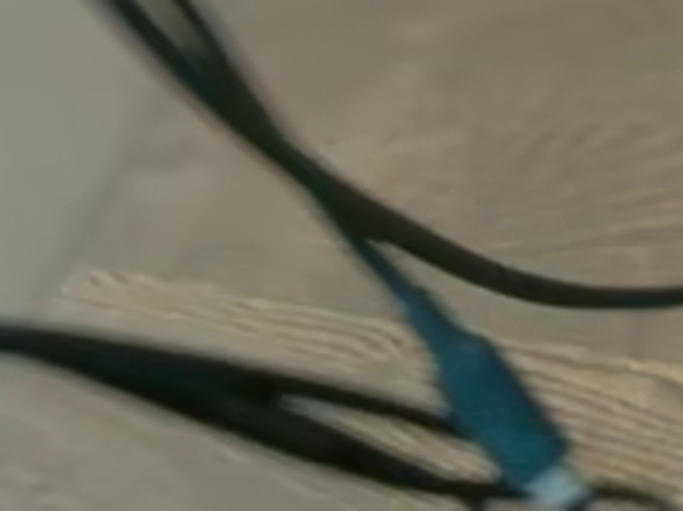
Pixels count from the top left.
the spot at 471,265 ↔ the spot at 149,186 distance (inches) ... 18
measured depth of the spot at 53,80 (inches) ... 40
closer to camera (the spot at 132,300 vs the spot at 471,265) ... spot at 471,265
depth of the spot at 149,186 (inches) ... 39
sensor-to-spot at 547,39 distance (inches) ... 25
